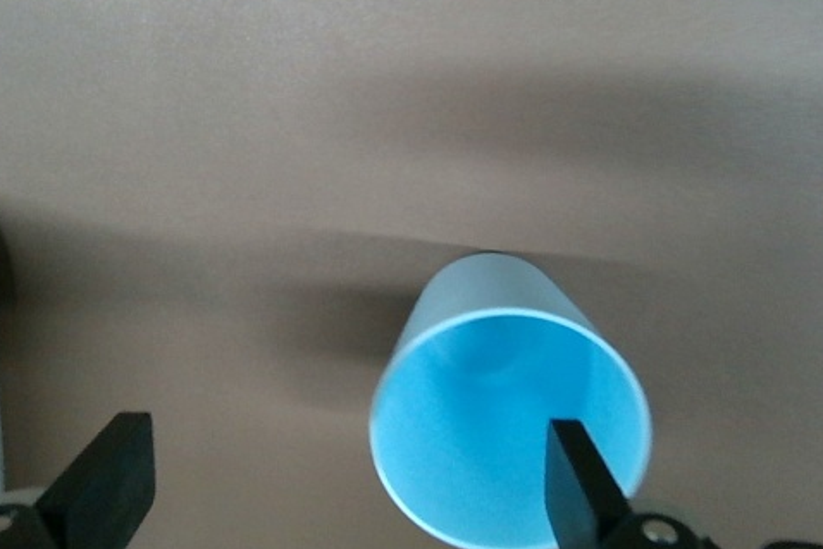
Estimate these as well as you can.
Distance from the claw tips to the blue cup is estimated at 11.2 cm.
